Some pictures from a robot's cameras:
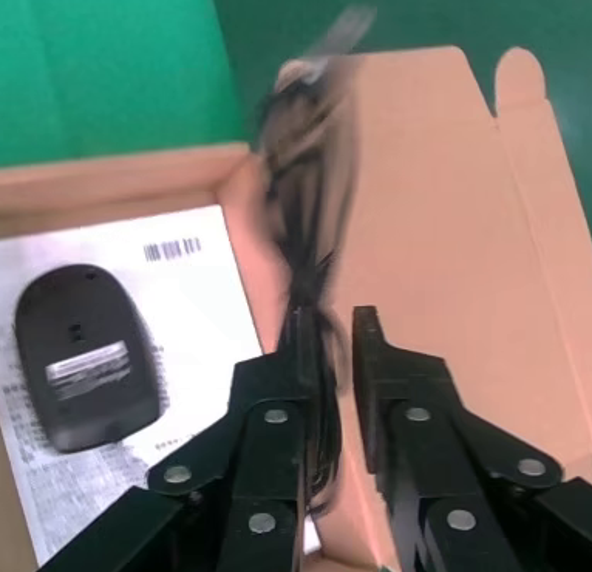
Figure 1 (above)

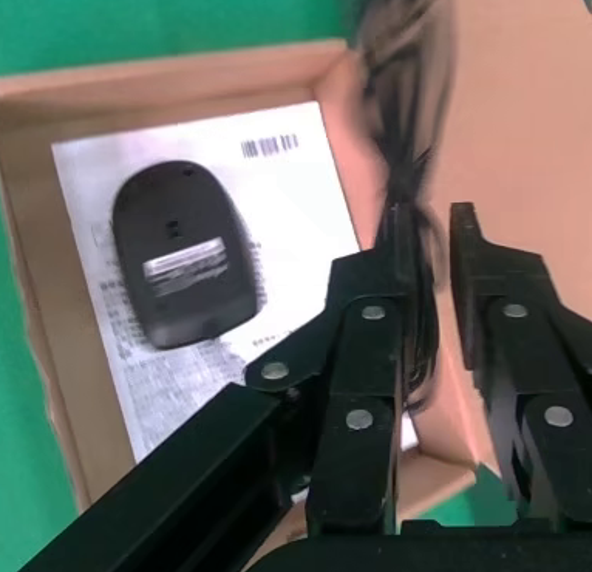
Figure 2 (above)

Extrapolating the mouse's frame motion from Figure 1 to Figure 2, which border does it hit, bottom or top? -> Top.
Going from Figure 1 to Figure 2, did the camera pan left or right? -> Left.
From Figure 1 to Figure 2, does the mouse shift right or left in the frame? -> Right.
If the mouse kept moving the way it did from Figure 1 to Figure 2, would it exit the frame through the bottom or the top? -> The top.
